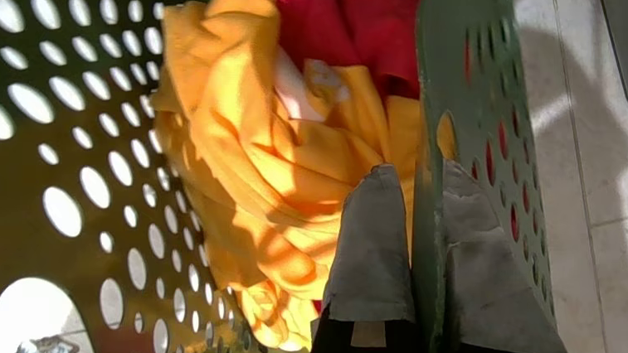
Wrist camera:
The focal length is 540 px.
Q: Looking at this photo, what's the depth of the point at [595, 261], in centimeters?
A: 59.6
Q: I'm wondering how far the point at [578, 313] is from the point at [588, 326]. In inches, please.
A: 0.9
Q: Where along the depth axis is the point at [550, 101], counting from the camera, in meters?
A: 0.570
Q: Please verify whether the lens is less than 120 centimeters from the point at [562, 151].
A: Yep
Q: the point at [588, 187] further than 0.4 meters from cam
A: Yep
